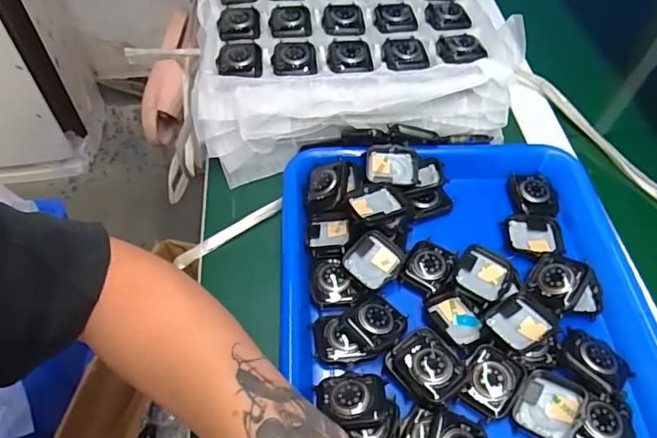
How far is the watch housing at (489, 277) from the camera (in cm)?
35.2
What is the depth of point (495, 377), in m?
0.30
